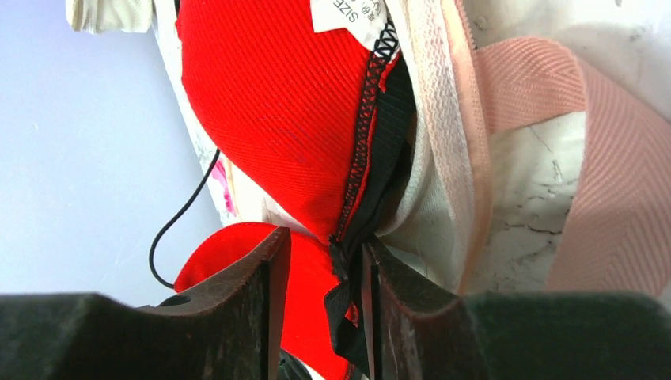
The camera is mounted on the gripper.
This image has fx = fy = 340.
<question>From where the camera is, is the surface at (346, 344) the more distant one compared to the surface at (443, 239)?</question>
<answer>Yes</answer>
<question>From where the camera is, is the surface at (490, 261) the more distant one compared to the surface at (447, 119)?</question>
<answer>Yes</answer>
<question>From where the camera is, is the surface at (344, 330) the more distant one compared to the surface at (456, 252)?</question>
<answer>Yes</answer>
<question>Give the depth of the surface at (267, 363) relative to the camera. Answer in cm.</question>
<answer>Looks like 9.7 centimetres.</answer>
<question>Give an estimate of the distance between the surface at (267, 363) and the surface at (490, 261). Answer in cm.</question>
<answer>The distance is about 7.7 centimetres.</answer>
<question>Let me check the distance from the surface at (344, 330) to the surface at (443, 239). Answer in cm.</question>
<answer>I get 6.1 centimetres.</answer>
